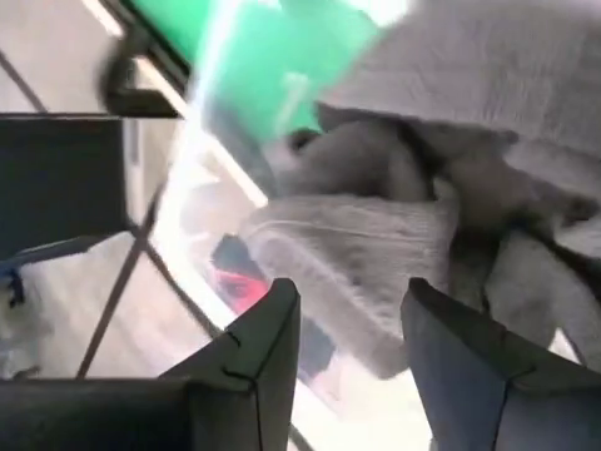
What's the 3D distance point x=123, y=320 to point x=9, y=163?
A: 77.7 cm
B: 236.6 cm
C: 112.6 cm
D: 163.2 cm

C

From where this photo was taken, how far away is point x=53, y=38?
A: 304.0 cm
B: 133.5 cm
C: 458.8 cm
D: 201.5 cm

D

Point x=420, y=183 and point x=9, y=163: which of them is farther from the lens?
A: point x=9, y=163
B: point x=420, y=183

A

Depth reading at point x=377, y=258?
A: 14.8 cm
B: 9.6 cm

A

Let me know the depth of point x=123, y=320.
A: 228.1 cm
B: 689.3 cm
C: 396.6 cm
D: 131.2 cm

A

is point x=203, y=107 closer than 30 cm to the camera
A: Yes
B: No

A

